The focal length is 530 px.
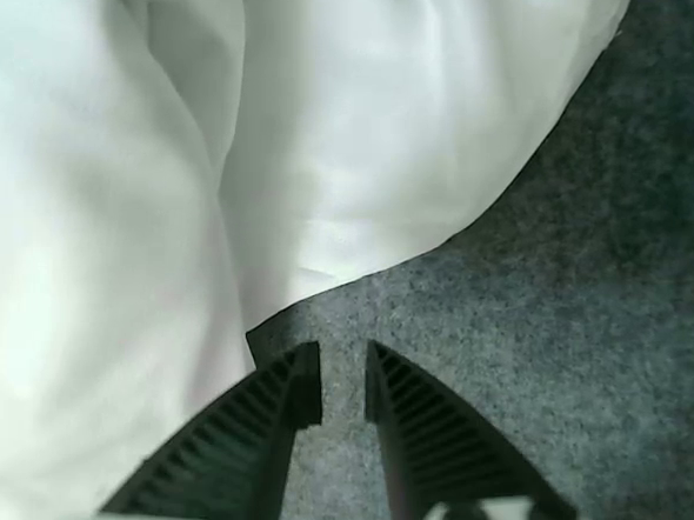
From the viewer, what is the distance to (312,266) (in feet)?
0.584

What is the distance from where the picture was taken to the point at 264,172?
0.553ft

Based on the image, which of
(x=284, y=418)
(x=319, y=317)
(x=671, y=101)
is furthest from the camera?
(x=319, y=317)

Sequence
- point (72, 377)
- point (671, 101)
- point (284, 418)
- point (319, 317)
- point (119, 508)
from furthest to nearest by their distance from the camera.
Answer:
point (319, 317), point (671, 101), point (72, 377), point (284, 418), point (119, 508)

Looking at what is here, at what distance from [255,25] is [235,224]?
0.060 metres

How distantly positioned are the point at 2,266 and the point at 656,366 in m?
0.177

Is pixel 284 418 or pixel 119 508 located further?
pixel 284 418

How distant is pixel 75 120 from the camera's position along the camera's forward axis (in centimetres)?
9.6

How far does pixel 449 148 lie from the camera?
0.512 ft

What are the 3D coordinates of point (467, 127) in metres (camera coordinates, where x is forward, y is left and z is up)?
(0.152, -0.035, 0.038)

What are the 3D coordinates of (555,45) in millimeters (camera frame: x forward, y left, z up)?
(146, -57, 58)

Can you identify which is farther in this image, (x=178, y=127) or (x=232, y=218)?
(x=232, y=218)

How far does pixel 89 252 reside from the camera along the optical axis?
11.0 cm

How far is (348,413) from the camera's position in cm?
18.7

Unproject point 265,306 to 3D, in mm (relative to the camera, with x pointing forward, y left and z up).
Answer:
(183, 28, -16)

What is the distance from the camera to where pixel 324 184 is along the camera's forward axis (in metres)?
0.168

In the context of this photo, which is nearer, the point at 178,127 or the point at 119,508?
the point at 119,508

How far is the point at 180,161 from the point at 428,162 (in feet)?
0.252

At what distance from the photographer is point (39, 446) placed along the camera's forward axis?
0.136 meters

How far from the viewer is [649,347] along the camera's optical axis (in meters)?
0.163

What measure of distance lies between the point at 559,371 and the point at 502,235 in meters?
0.047

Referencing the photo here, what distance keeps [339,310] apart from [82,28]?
11.7 cm
